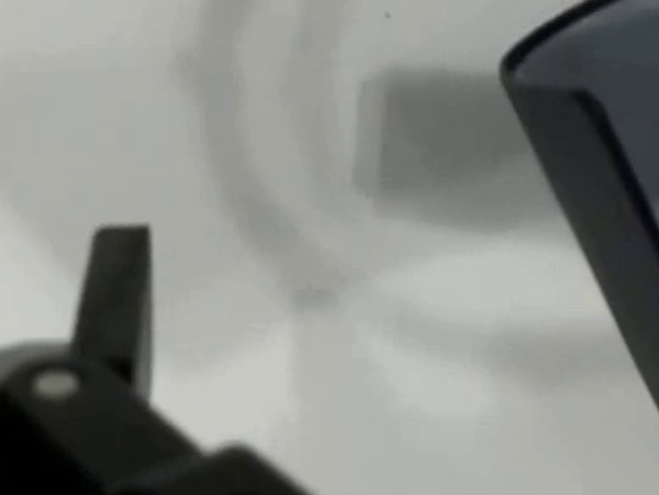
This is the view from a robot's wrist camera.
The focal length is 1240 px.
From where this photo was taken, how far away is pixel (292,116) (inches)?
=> 9 in
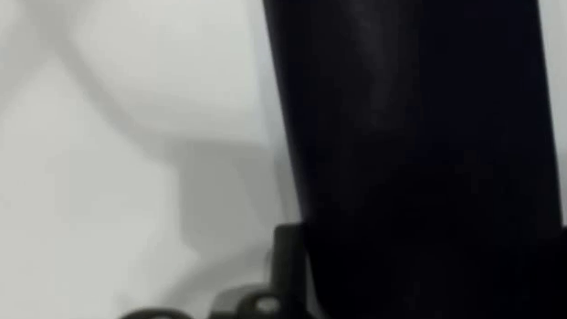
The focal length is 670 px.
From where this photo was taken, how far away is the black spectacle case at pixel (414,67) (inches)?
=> 5 in
